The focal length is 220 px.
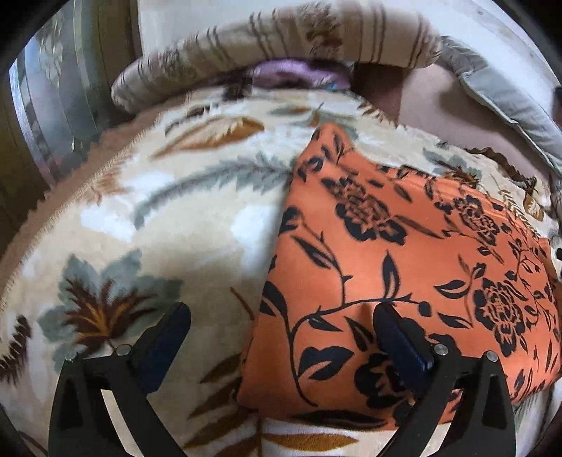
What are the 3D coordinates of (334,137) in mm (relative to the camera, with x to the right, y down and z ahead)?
(53, -102, 189)

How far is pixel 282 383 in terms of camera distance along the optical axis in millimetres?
80

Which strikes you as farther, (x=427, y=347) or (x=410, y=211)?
(x=410, y=211)

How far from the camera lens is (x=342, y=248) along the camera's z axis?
133mm

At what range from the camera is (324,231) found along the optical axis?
0.450 ft

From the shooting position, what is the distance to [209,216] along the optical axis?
18.3 centimetres

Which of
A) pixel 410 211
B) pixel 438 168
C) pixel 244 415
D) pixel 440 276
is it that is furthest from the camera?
pixel 438 168

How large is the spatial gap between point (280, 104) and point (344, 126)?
0.428 feet

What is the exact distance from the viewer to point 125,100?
0.364 metres

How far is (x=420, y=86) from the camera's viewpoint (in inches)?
12.31

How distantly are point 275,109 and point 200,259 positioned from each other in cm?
31.8

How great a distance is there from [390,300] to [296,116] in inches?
12.93

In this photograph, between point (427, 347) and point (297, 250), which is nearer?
point (427, 347)

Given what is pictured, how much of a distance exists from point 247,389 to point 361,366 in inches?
2.24

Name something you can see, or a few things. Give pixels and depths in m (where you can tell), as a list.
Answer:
- orange cloth [404, 267]: 0.131 m
- cream plush blanket [197, 225]: 0.177 m
- grey pillow [499, 91]
- striped beige pillow [316, 39]

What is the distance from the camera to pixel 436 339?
10.0cm

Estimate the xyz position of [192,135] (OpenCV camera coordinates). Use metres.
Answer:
(-0.137, -0.166, 0.287)

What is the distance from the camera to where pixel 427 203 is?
195mm
